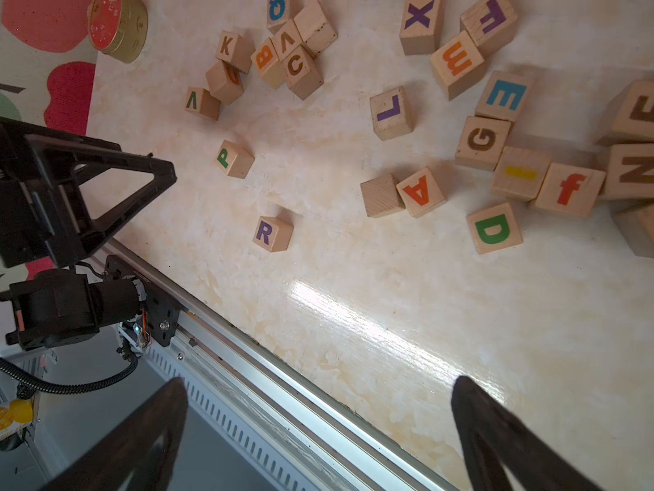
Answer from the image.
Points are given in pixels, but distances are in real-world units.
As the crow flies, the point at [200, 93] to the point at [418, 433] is 43 centimeters.
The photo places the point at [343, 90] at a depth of 29 centimeters.
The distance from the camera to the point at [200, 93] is 34 centimeters.
